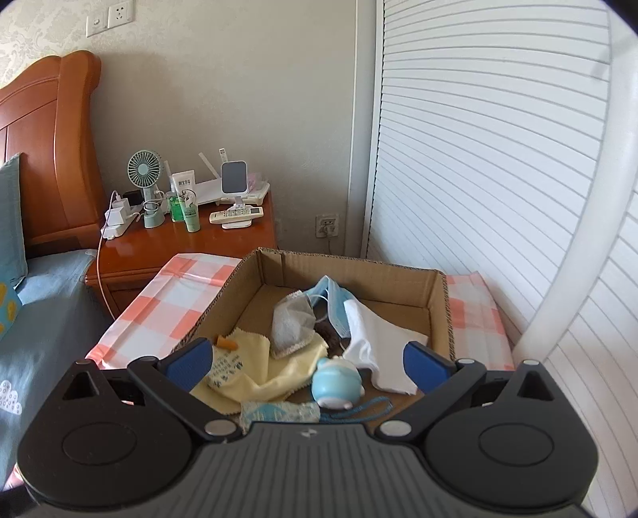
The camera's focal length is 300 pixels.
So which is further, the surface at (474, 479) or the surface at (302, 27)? Farther: the surface at (302, 27)
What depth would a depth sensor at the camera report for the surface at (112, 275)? Roughly 56.9 centimetres.
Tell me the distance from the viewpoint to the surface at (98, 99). 63.3 centimetres from the camera.
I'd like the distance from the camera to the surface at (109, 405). Roughly 6.1 centimetres.
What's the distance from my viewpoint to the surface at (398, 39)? About 56.0 centimetres.
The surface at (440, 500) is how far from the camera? 3.9 centimetres, roughly.
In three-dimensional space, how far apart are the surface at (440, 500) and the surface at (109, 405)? They're about 8.1 centimetres apart.
